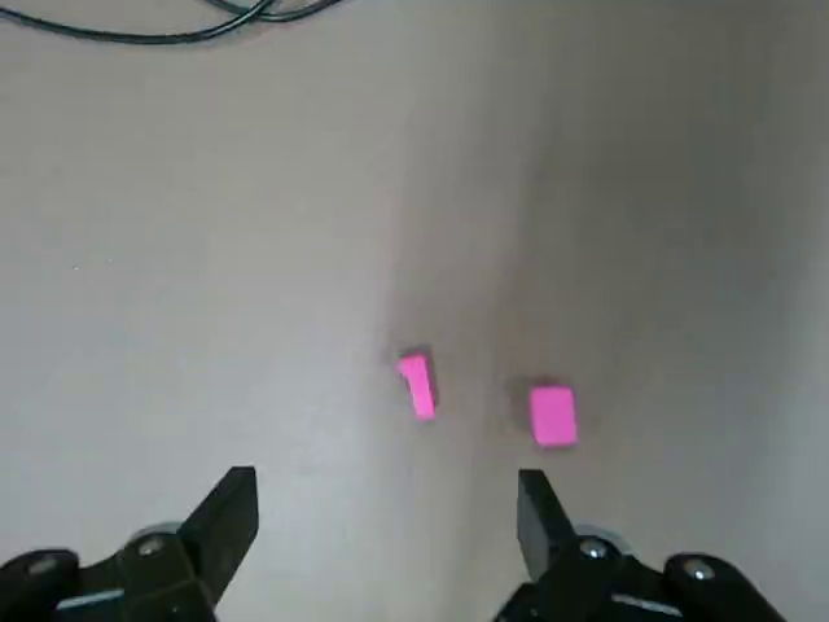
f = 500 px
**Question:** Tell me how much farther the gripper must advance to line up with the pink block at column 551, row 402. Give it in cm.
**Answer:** Approximately 13.5 cm.

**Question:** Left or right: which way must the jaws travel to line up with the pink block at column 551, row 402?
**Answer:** For the pink block at column 551, row 402, it's right.

